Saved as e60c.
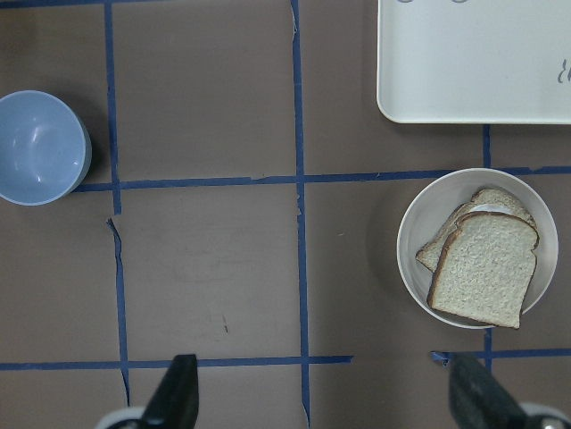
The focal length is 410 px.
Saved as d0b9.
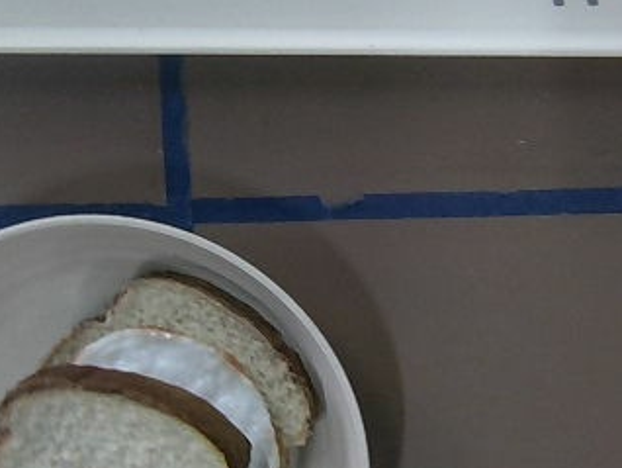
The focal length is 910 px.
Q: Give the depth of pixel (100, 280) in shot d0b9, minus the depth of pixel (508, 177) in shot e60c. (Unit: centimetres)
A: -14.7cm
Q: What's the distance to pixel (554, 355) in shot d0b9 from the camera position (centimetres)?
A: 34.8cm
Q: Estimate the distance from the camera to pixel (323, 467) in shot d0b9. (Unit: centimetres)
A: 35.3cm
